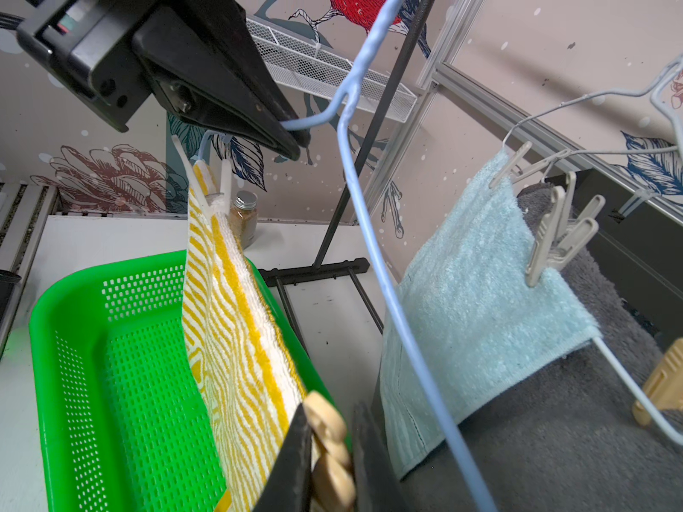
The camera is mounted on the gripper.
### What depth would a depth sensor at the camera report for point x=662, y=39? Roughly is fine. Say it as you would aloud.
Sixteen inches

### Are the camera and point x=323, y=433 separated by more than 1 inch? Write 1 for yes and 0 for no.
1

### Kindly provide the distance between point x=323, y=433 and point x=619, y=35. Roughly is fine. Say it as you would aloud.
Twenty-six inches

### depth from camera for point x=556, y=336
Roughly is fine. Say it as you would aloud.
Eight inches

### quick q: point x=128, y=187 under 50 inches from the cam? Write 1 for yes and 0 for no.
1

